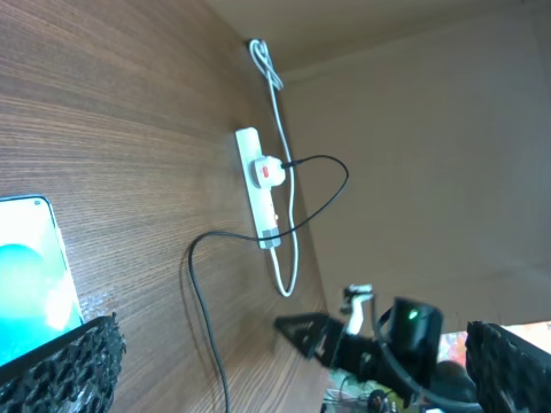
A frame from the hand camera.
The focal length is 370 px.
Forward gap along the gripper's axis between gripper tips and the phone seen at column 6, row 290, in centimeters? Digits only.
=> 9
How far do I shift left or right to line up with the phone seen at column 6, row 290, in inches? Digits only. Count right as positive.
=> -6
